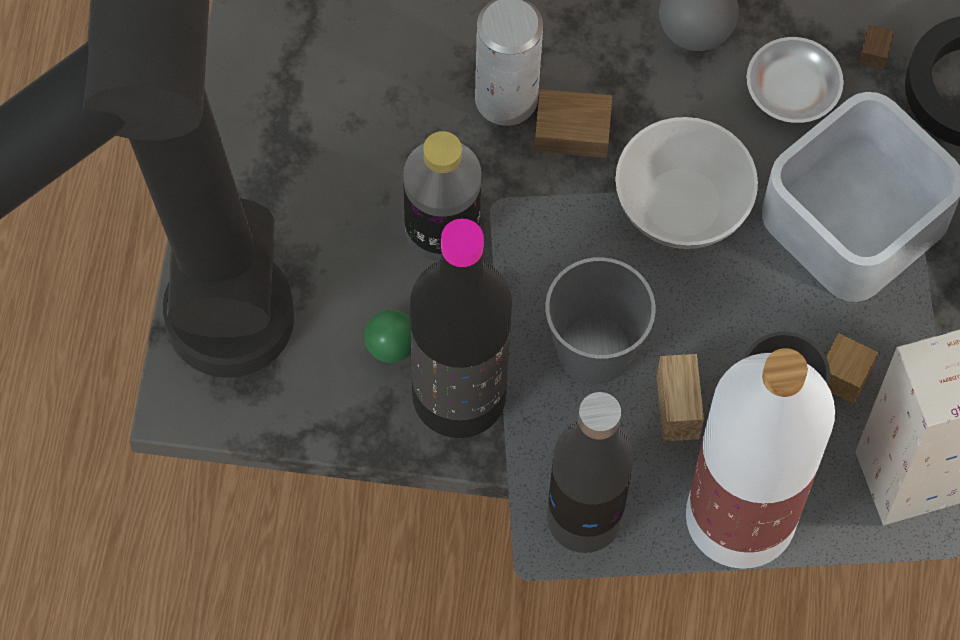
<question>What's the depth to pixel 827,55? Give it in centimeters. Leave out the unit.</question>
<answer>237</answer>
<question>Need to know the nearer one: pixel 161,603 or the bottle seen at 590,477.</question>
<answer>bottle seen at 590,477</answer>
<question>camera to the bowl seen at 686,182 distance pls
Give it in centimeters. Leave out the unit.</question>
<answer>233</answer>
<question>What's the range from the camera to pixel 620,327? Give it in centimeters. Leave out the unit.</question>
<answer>228</answer>
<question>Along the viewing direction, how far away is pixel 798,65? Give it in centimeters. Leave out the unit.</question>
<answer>238</answer>
